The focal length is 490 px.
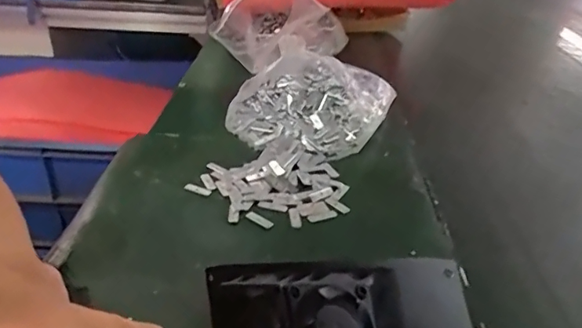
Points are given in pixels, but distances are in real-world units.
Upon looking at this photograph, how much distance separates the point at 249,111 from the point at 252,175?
0.421ft

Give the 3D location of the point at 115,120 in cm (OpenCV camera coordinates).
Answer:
(-36.9, -9.2, 104.0)

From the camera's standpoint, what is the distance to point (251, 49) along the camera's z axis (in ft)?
2.237

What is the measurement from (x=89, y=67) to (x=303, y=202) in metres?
0.808

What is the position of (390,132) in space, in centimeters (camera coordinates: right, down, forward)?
(10.9, -3.5, 54.5)

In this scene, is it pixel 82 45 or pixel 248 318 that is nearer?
pixel 248 318

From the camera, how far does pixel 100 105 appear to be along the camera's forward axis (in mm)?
1043

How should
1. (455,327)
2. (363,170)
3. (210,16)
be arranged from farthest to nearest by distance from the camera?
(210,16) → (363,170) → (455,327)

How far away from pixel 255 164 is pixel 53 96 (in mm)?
736

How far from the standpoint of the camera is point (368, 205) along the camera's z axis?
16.60 inches

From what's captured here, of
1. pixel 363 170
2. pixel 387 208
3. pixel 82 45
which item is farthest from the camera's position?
pixel 82 45

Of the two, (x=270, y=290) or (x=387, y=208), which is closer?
(x=270, y=290)

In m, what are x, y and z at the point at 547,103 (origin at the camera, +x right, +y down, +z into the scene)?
(0.393, -0.092, 0.755)

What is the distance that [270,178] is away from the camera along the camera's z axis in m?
0.447

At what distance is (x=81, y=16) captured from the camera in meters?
1.003

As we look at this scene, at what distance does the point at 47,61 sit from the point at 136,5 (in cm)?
23.0

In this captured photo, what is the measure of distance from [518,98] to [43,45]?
3.029 ft

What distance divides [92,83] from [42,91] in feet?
0.318

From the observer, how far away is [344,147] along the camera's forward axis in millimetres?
499

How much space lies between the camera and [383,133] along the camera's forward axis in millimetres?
546

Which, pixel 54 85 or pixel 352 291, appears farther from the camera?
pixel 54 85

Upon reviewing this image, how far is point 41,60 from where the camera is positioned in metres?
1.035

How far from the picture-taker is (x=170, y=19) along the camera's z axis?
3.292 feet
